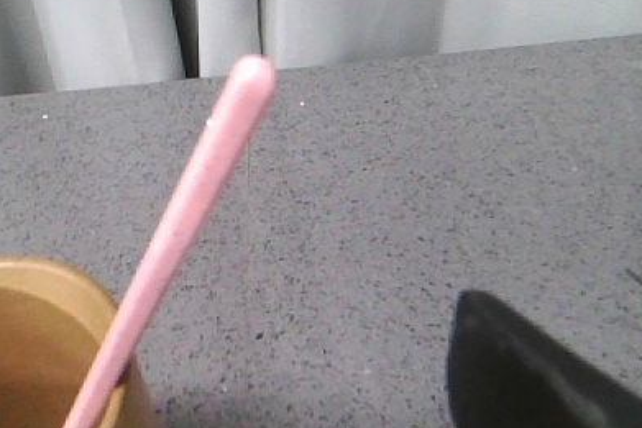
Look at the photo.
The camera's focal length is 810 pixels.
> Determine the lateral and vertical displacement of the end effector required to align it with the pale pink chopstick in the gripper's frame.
0.004 m to the right, then 0.032 m up
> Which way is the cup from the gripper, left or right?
Left
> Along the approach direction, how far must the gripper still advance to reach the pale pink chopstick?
0.026 m
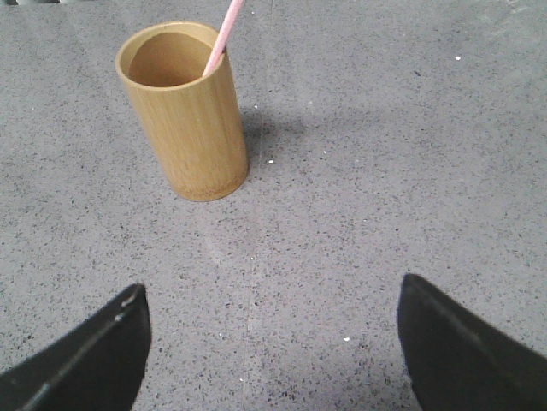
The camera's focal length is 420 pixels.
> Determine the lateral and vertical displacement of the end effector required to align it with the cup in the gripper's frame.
0.063 m to the left, then 0.023 m up
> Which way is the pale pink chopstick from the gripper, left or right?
Left
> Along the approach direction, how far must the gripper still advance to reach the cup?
0.197 m
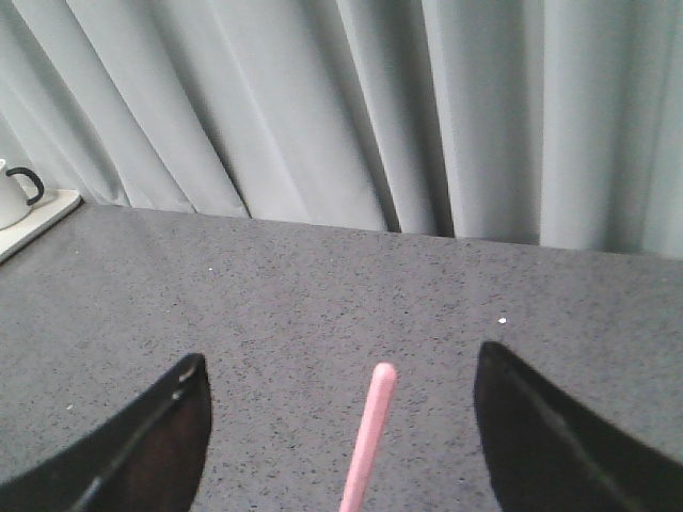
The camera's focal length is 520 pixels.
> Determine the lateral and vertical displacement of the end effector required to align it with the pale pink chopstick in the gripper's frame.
0.009 m to the right, then 0.034 m down
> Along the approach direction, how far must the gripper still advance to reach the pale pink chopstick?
0.045 m
